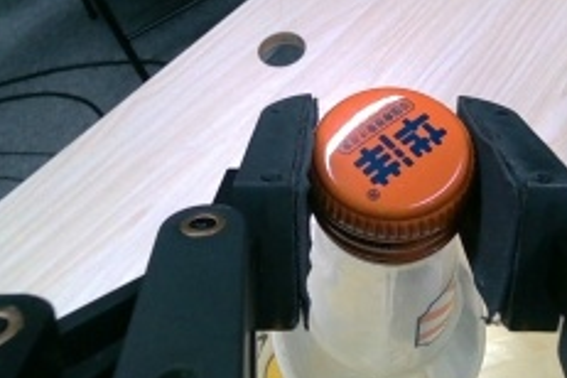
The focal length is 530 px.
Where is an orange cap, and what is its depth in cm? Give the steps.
Position in the image: (393, 163)
Edges: (392, 89), (392, 261)
Span in pixels = 261 - 89 = 172 px
Real span: about 3.1 cm
Distance = focal length * real span / span in pixels = 530 * 3.1 / 172 = 9.6 cm
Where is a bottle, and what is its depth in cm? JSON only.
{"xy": [389, 349], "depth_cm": 11.3}
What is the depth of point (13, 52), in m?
1.463
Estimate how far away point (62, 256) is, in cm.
43.3
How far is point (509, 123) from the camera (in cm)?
9.5
